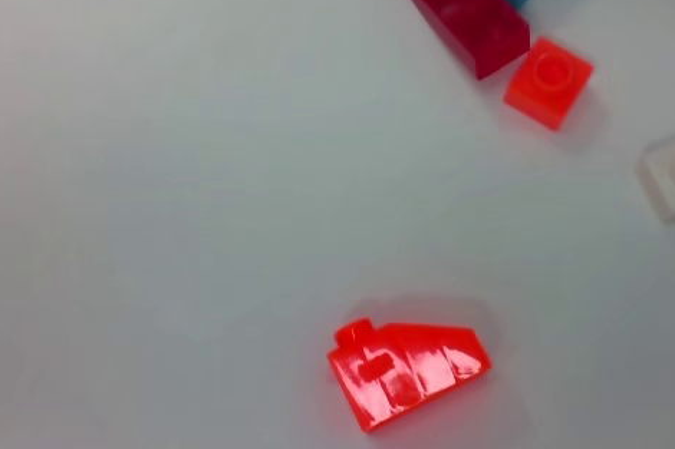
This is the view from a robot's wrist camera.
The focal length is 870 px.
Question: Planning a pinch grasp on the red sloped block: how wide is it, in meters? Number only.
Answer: 0.020

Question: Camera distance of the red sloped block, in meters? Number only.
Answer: 0.194

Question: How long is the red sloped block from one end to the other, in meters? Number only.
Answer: 0.030

